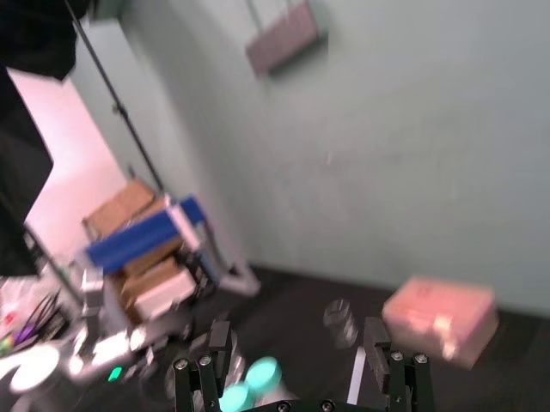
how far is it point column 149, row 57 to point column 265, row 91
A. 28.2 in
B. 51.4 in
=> A
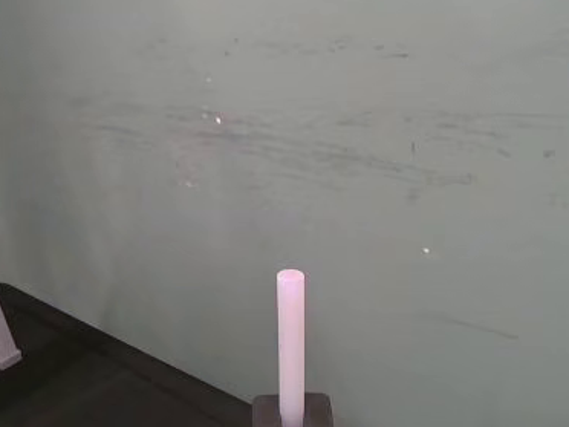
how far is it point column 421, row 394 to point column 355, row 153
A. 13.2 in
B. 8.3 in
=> A
